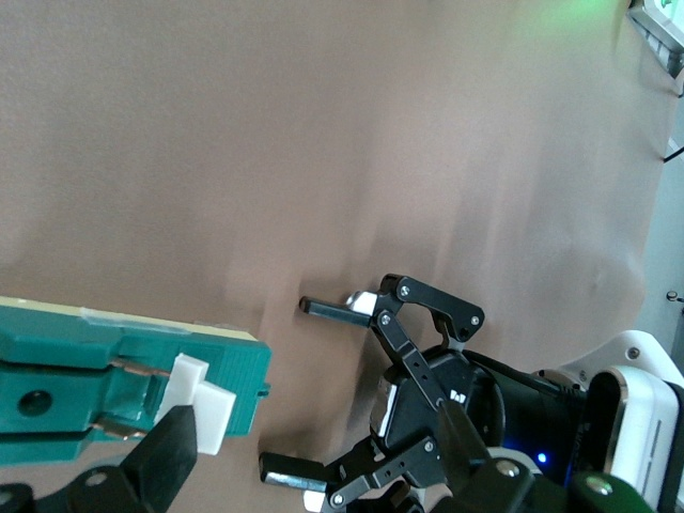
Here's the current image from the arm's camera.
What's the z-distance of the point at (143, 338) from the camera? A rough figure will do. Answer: 16 centimetres
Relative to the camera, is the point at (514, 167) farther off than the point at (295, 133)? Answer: yes
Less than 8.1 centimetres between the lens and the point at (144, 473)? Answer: no
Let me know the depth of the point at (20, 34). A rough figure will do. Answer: 15 centimetres
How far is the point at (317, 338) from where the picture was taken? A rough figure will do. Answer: 25 centimetres
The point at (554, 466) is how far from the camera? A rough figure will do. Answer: 21 centimetres
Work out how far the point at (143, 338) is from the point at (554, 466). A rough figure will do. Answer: 20 centimetres
